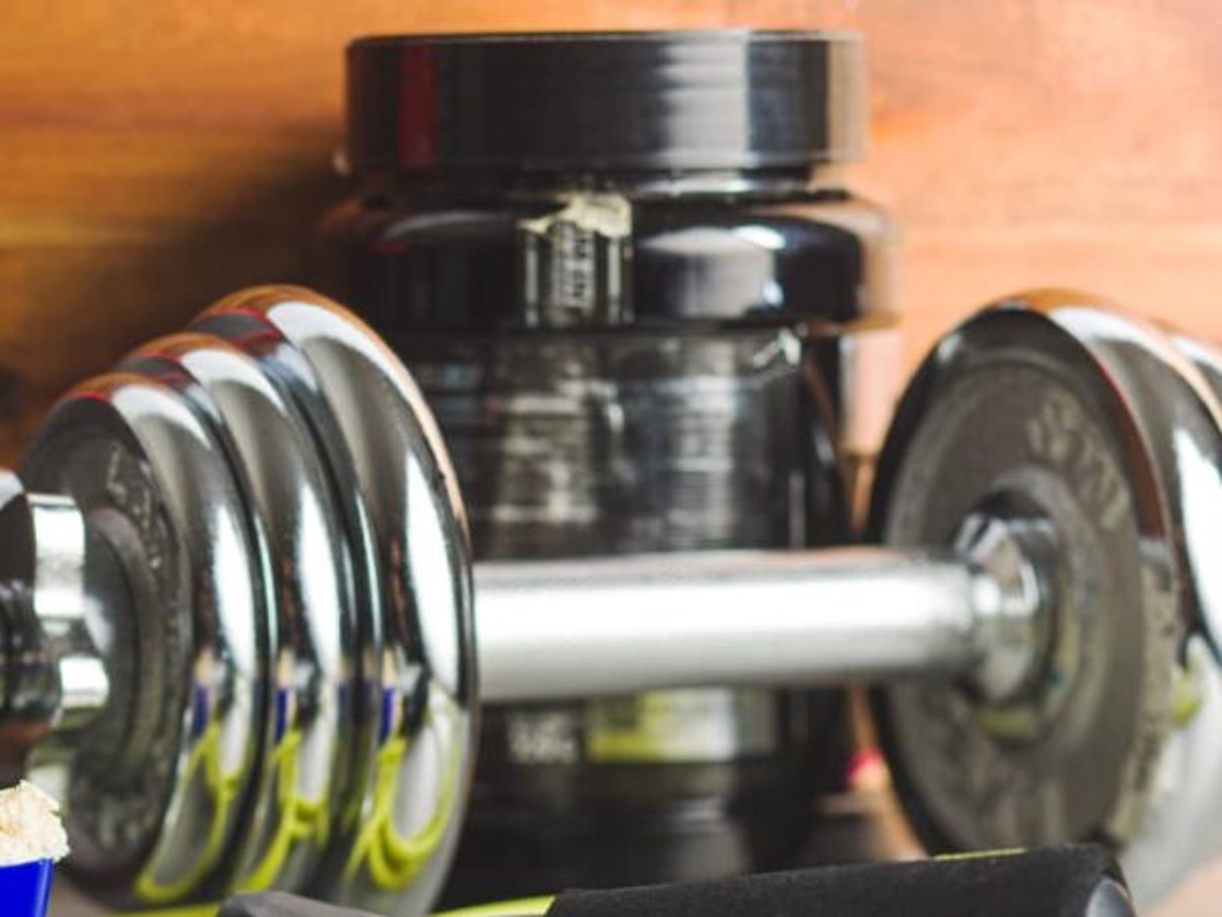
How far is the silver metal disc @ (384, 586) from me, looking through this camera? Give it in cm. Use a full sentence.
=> The z-distance from the camera to the silver metal disc @ (384, 586) is 92.8 centimeters.
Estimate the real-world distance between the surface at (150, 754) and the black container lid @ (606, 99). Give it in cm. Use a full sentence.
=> Between the surface at (150, 754) and the black container lid @ (606, 99), the distance is 18.0 centimeters.
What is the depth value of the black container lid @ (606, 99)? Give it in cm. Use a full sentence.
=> In camera coordinates, the black container lid @ (606, 99) has a depth of 102.3 centimeters.
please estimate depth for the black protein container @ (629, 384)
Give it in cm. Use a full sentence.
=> From the lens, the black protein container @ (629, 384) is about 103.8 centimeters away.
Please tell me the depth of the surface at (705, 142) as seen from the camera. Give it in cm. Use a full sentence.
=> The range from the camera to the surface at (705, 142) is 102.9 centimeters.
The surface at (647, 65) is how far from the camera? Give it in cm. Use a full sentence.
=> The surface at (647, 65) appears at a camera distance of 102.3 centimeters.
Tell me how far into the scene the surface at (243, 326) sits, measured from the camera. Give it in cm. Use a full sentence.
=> In this image, the depth of the surface at (243, 326) is roughly 97.9 centimeters.
